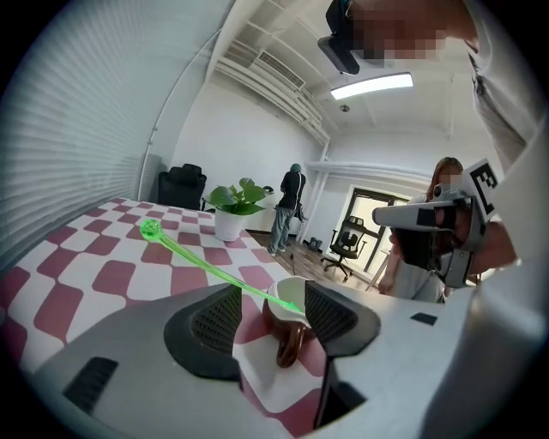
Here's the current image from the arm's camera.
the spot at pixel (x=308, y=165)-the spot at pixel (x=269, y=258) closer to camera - the spot at pixel (x=269, y=258)
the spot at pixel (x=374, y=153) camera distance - 2.15m
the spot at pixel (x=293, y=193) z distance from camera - 2.03m
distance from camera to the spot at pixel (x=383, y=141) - 2.00m
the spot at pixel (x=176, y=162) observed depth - 1.63m
